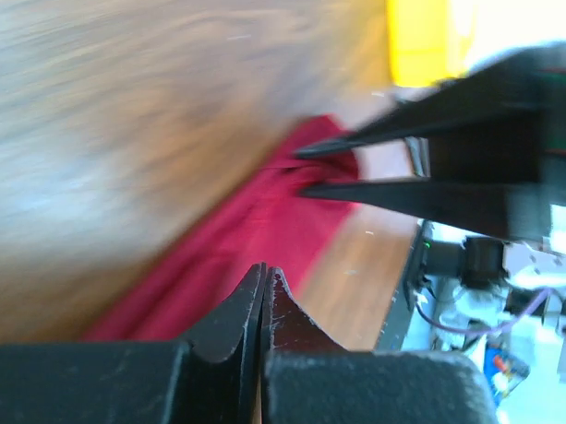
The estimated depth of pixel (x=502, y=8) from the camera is 608 mm.
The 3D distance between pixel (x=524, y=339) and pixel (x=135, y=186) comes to 3342 mm.
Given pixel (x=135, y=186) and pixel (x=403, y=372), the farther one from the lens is pixel (x=135, y=186).
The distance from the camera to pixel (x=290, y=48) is 210 mm.
